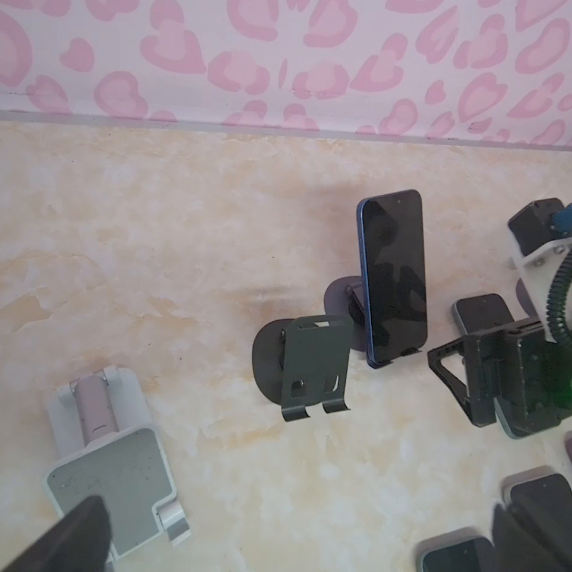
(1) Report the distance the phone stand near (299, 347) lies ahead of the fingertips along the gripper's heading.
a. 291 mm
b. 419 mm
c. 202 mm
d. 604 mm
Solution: c. 202 mm
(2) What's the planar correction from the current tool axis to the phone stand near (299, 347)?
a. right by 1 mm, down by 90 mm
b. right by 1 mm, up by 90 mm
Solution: a. right by 1 mm, down by 90 mm
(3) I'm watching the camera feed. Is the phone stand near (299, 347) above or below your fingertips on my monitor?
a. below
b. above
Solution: b. above
